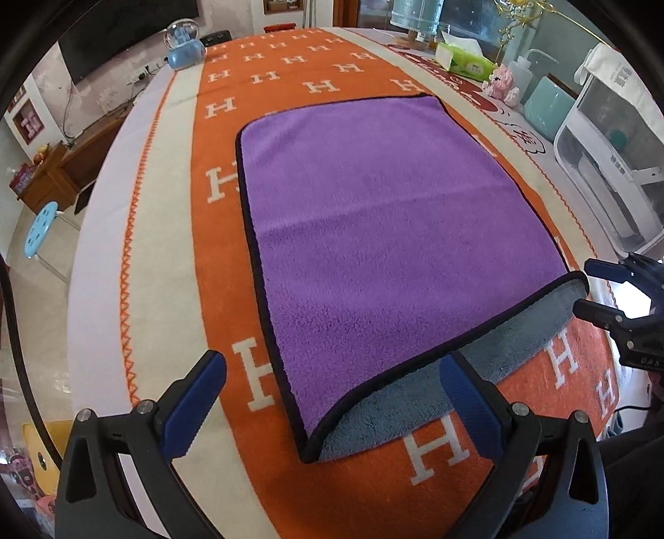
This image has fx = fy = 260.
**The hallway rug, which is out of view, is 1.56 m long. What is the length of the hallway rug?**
The hallway rug is 1.56 m long.

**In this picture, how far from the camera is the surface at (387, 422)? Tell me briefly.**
About 0.129 m.

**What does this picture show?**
Robot grippers are positioned around a two-sided cloth with a dark border, lying on a covered table in a room with a wall-mounted screen and a stool.

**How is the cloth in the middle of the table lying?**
Mostly flat, near edge folded over

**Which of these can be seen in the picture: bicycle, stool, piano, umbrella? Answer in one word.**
Stool

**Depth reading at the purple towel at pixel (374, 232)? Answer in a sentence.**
It's about 0.187 m away.

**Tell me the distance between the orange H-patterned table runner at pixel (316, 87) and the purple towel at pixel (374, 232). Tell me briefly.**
Best guess: 0.277 m.

